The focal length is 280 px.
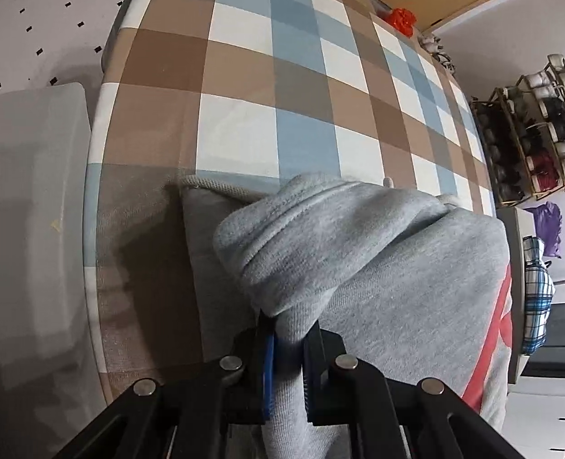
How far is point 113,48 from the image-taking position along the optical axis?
157 mm

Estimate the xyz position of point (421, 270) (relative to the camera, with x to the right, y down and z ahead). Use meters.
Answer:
(0.081, 0.023, 0.149)

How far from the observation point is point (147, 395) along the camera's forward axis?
64 millimetres

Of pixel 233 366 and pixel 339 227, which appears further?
pixel 339 227

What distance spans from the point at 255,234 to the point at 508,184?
1.58 meters

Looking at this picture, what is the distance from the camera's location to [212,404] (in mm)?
64

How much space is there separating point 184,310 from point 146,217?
0.206 feet

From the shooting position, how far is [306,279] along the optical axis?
0.10 meters

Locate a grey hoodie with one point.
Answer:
(377, 247)

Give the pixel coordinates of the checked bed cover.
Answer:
(287, 80)

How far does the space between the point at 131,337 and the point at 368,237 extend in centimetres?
14.5

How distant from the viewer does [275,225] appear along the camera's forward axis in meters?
0.11

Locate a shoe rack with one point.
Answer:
(549, 134)

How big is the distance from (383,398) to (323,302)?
0.05 metres

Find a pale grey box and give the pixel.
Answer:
(1, 212)

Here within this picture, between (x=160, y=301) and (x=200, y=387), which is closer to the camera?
(x=200, y=387)

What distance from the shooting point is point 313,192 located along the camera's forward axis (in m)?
0.13

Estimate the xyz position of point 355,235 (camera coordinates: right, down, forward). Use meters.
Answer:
(0.031, 0.002, 0.116)

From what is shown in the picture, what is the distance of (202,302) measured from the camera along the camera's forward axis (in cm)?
15.6

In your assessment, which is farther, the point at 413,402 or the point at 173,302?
the point at 173,302

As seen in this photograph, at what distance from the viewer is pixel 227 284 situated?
0.16 metres
